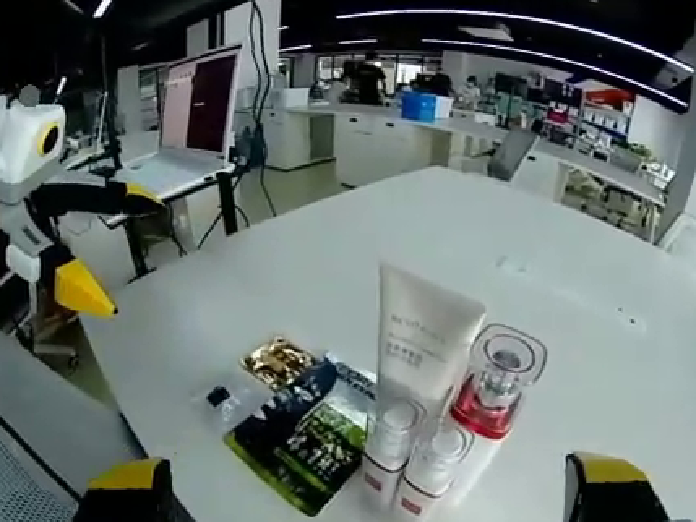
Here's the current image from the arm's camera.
Query: Compute the depth of the red-based jar at pixel (492,388) in camera coordinates.
Result: roughly 5.9 inches
Query: Compute the depth of the dark-green sachet at pixel (312,443) in camera coordinates.
Result: roughly 10.5 inches
Query: Compute the depth of the white tube at pixel (424,339) in camera coordinates.
Result: roughly 6.7 inches
Query: Compute the depth of point (532,409) in camera coordinates.
Result: roughly 11.6 inches
Query: Compute the depth of point (545,498) in camera coordinates.
Result: roughly 8.1 inches
Query: Compute the depth of point (500,485) in camera coordinates.
Result: roughly 8.8 inches
Query: How far is point (245,31) from where the picture was taken?
Result: roughly 141.9 inches
Query: From where this photo was taken, how far away is point (388,234)?
Result: roughly 25.6 inches
